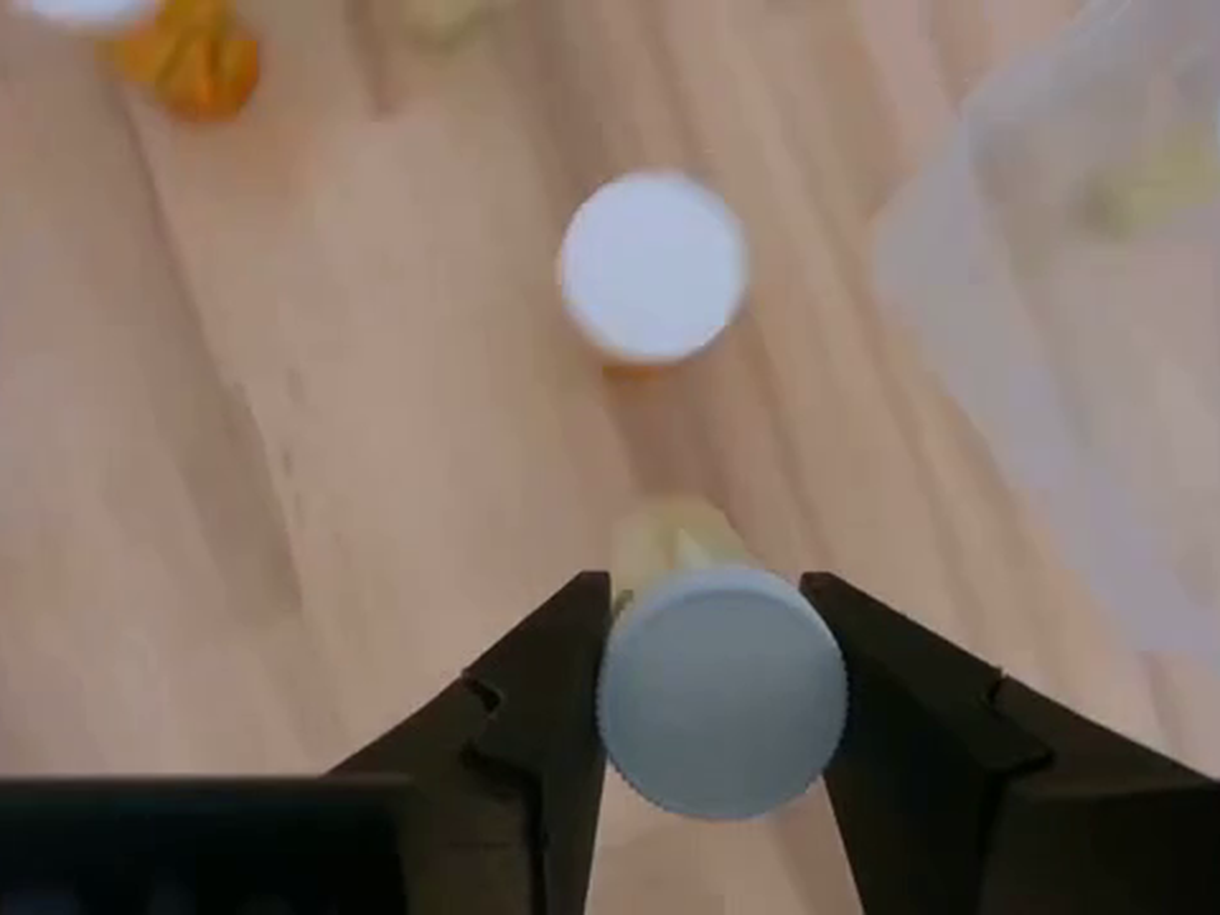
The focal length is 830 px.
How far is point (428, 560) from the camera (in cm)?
26.1
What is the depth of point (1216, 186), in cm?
25.0
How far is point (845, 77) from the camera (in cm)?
27.4
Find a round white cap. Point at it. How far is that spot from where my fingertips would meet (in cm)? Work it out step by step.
Where the fingertips would meet: pixel (719, 605), depth ~ 10.9 cm
Round white cap: pixel (725, 669), depth ~ 8.4 cm
Forward = object depth - fingertip depth = 8.4 - 10.9 = -2.5 cm
Right of the fingertips ~ -0.2 cm
Down from the fingertips ~ 0.2 cm
Straight-line distance = sqrt(forward**2 + right**2 + down**2) = sqrt((-2.5)**2 + (-0.2)**2 + 0.2**2) = 2.5 cm
